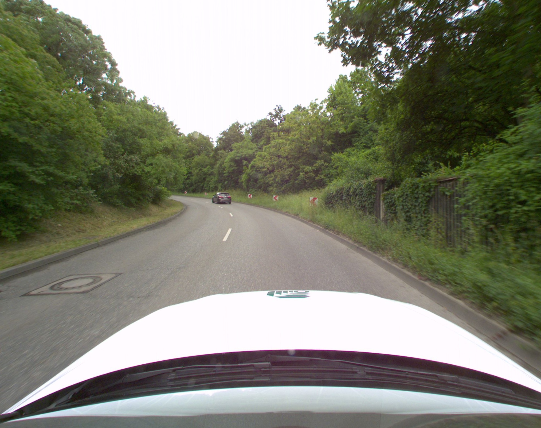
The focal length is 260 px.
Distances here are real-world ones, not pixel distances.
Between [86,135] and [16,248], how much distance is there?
3.34m

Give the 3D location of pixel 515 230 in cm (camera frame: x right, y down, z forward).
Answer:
(377, 25, 381)

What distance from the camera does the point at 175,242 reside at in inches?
338

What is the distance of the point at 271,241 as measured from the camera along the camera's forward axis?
8.45 metres

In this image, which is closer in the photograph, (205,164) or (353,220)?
(353,220)

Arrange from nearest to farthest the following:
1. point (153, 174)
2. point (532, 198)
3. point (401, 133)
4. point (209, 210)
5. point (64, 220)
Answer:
point (532, 198), point (401, 133), point (64, 220), point (153, 174), point (209, 210)

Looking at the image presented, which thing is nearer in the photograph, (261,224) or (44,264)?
(44,264)

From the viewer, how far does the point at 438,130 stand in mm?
8373

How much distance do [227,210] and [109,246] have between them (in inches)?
588

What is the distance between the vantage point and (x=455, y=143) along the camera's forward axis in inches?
334

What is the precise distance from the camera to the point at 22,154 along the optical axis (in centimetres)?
711

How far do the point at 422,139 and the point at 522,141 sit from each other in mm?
6555

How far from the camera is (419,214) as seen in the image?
611 cm

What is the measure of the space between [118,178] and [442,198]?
15.1m

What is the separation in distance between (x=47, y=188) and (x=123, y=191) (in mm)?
6594

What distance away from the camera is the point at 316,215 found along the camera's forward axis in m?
12.2

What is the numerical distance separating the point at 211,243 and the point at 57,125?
5.37 meters

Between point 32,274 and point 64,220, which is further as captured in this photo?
point 64,220

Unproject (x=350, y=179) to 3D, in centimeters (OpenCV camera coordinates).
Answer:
(360, -153, 1131)

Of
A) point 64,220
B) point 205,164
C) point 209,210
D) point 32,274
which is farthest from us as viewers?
point 205,164

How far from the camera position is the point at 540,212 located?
3.32 meters

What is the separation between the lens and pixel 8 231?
690 centimetres

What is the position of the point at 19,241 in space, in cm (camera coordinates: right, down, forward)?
(-676, 71, 748)
